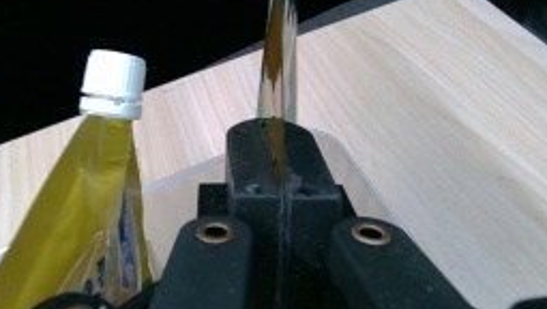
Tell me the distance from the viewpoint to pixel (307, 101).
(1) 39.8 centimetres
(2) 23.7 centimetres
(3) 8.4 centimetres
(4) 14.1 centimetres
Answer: (1)
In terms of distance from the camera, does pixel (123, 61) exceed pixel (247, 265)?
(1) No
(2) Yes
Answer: (2)
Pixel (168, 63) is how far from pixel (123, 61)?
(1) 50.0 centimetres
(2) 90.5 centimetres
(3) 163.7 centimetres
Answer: (2)
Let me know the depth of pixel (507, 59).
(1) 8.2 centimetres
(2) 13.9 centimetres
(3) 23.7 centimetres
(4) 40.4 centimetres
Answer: (4)
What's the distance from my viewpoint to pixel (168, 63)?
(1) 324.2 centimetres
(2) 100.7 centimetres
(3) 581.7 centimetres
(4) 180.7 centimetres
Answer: (2)
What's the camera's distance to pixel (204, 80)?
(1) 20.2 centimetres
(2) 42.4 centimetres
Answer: (2)
